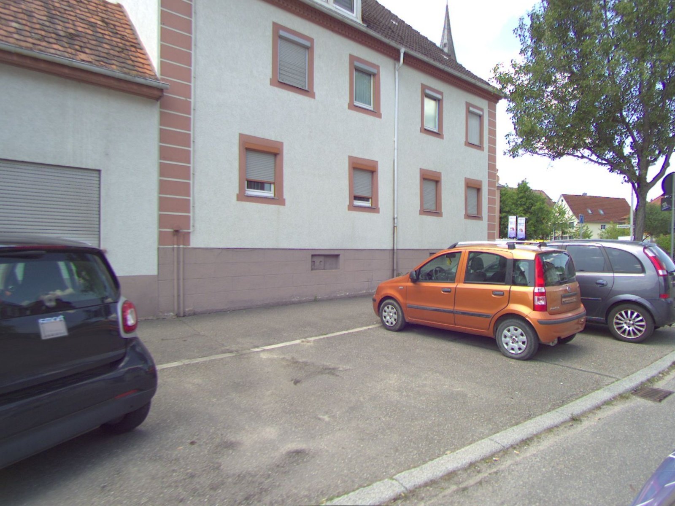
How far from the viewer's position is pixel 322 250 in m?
10.8

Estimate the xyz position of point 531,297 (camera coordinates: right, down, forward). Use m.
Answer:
(2.58, 0.58, 5.53)

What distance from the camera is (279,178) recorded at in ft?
32.5

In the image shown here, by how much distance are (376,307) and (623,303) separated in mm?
4051

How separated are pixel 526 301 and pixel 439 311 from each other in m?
1.39

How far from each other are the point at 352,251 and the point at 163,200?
201 inches

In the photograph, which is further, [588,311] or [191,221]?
[191,221]

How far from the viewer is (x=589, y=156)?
935 cm

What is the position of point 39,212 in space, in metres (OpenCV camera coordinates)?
(-4.90, -0.64, 6.98)

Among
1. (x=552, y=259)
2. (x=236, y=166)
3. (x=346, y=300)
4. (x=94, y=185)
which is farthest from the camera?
(x=346, y=300)

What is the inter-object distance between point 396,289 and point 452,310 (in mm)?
1226

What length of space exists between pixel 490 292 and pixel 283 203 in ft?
18.3

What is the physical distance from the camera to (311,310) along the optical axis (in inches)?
356

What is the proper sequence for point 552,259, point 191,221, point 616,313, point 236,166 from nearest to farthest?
point 552,259
point 616,313
point 191,221
point 236,166

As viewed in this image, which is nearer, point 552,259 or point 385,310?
point 552,259

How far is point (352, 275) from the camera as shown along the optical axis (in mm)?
11434

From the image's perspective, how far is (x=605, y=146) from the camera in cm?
1050

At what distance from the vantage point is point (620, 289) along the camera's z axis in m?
6.76

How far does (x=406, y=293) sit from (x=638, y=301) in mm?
3670

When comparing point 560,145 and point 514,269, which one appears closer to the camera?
point 514,269

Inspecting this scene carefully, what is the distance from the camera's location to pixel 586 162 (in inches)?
376

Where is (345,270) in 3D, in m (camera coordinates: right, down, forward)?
(0.22, 0.44, 11.28)

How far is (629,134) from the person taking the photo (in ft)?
30.1
